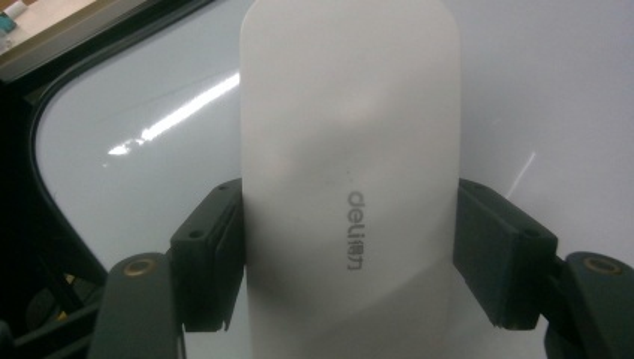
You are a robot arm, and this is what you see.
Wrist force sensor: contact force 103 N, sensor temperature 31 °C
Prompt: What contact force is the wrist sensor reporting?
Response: 103 N

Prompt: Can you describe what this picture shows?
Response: A dark two-fingered gripper holds a white, rounded rectangular object over a shiny pale surface with a dark edge.

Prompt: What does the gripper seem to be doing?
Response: Gripping an object over a glossy surface

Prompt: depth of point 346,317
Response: roughly 9.5 cm

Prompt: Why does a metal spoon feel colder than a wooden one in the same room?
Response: Metal conducts heat away from your hand faster than wood does.

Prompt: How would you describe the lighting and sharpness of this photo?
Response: Dim and slightly soft, with bright glare

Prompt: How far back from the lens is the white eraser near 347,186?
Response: roughly 9.1 cm

